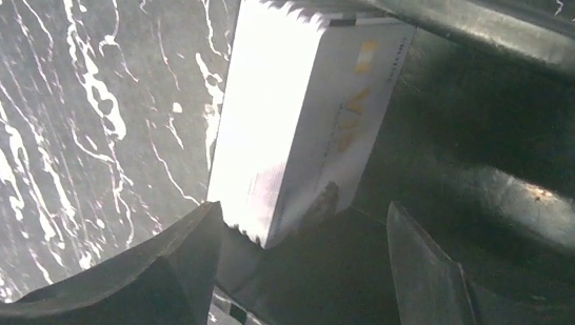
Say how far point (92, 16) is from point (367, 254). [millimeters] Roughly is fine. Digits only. 204
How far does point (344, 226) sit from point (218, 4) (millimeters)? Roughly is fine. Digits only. 116
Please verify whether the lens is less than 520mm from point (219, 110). yes
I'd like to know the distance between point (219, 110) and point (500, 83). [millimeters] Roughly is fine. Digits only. 136
